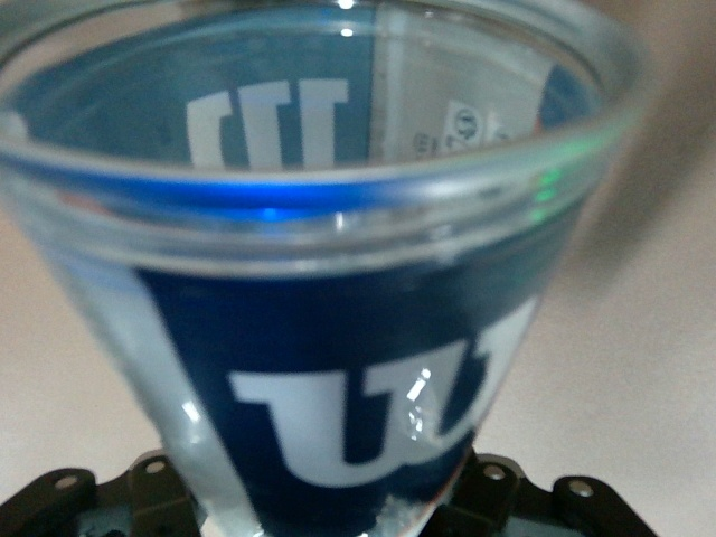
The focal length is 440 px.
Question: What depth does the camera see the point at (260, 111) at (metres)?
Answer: 0.111 m.

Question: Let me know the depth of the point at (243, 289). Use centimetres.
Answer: 11.9 cm.

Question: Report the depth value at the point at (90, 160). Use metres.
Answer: 0.110 m.

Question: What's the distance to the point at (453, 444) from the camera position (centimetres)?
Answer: 12.6 cm.

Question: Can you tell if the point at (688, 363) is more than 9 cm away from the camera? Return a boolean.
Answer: True

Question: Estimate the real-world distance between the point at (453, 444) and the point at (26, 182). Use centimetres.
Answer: 13.8 cm.

